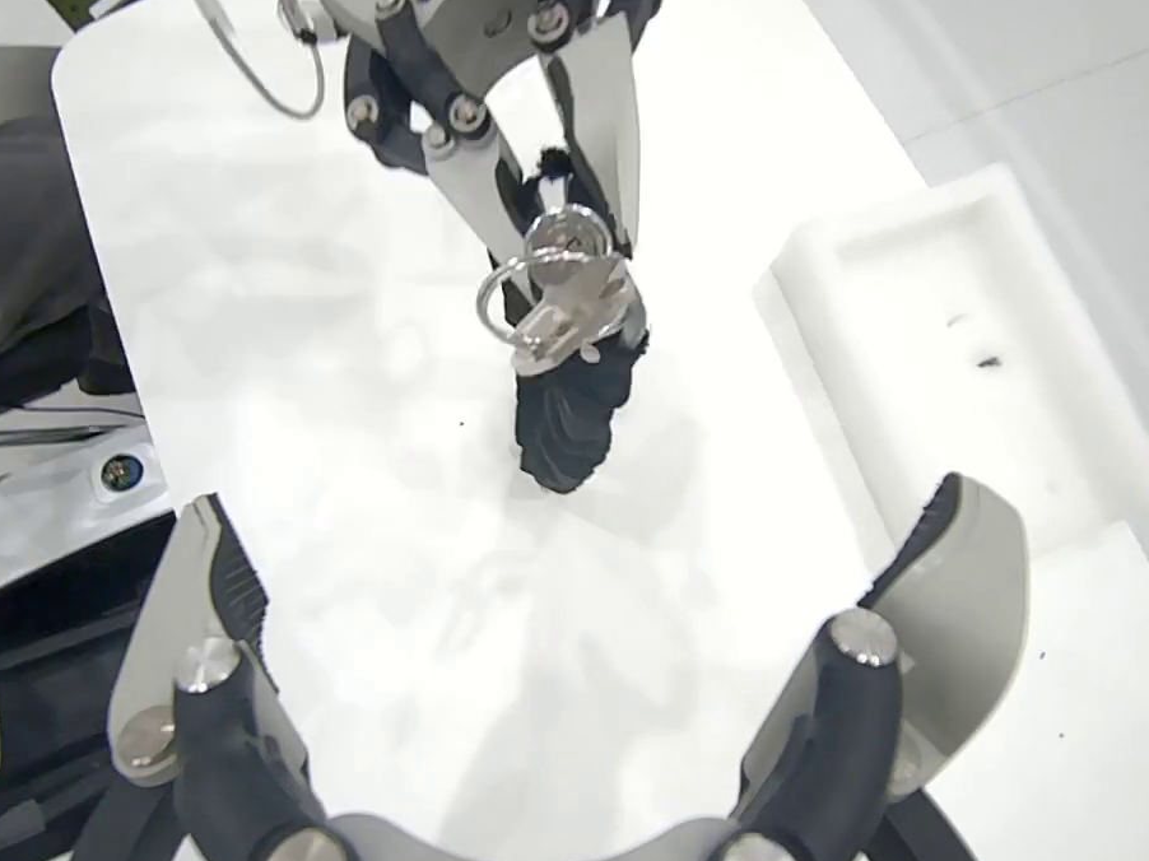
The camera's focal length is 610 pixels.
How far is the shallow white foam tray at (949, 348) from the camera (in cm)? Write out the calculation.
Real span ≈ 18.8 cm
Opposite edges: (816, 438), (1091, 322)
Span in the image = √((1091 − 816)² + (438 − 322)²) = 298 px
Distance = focal length × real span / span in the image = 610 × 18.8 / 298 = 38.5 cm
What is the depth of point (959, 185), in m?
0.403
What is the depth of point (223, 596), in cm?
9.8
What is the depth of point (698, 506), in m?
0.412
